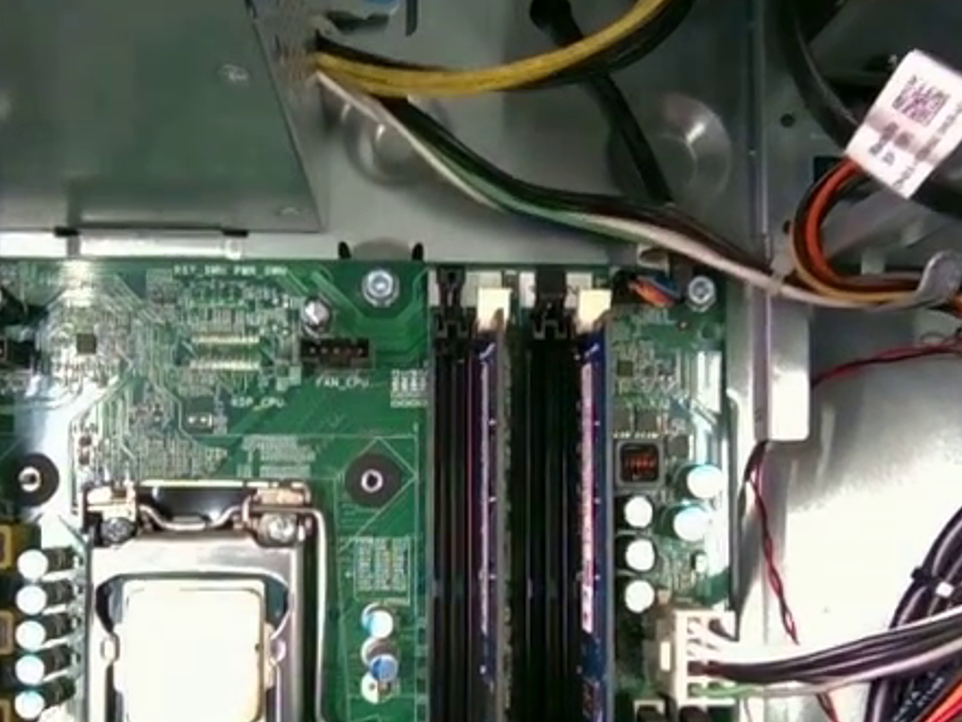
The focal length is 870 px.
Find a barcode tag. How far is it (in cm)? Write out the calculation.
Location: (919, 114)
Endpoints: (878, 98), (954, 148)
Apparent size = √((954 - 878)² + (148 - 98)²) = 91 px
True size ≈ 1.3 cm
Depth = focal length × true size / apparent size = 870 × 1.3 / 91 = 12.4 cm
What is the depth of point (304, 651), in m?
0.189
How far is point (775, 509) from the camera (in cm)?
21.0
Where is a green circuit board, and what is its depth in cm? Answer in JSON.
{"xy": [214, 398], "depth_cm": 19.3}
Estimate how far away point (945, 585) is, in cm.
15.1
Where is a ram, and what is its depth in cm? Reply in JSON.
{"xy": [483, 531], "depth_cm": 18.9}
